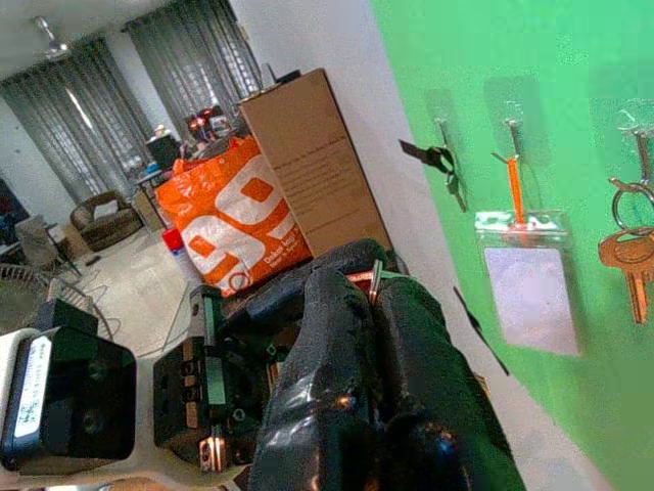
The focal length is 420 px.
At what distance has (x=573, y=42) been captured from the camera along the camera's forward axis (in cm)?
17.4

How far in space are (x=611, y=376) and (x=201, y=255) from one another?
0.841 meters

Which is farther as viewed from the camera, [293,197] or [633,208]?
[293,197]

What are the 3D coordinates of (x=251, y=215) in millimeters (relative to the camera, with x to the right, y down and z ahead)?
(-170, -62, 918)

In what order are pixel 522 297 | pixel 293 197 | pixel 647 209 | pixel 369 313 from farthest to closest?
1. pixel 293 197
2. pixel 522 297
3. pixel 647 209
4. pixel 369 313

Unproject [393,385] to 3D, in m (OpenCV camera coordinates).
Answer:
(0.010, 0.022, 0.064)

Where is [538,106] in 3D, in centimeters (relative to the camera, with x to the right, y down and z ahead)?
(11.1, -7.2, 21.6)

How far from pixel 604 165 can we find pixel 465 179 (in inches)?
6.00

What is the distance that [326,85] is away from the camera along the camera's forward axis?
0.761m

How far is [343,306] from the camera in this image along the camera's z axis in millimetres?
77

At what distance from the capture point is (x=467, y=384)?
0.063m

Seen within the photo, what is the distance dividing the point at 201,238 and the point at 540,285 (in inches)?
31.43

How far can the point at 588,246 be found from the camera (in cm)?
22.4

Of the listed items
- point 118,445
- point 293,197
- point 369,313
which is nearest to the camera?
point 369,313

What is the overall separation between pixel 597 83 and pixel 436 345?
165 mm

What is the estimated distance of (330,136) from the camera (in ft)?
2.598

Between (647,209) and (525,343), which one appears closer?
(647,209)

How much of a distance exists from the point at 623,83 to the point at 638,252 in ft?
0.245

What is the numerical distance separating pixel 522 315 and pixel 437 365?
25.2 cm

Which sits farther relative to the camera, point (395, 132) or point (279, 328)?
point (395, 132)

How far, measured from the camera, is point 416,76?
0.351 metres

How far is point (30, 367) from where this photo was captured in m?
0.132

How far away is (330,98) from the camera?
76.9 cm
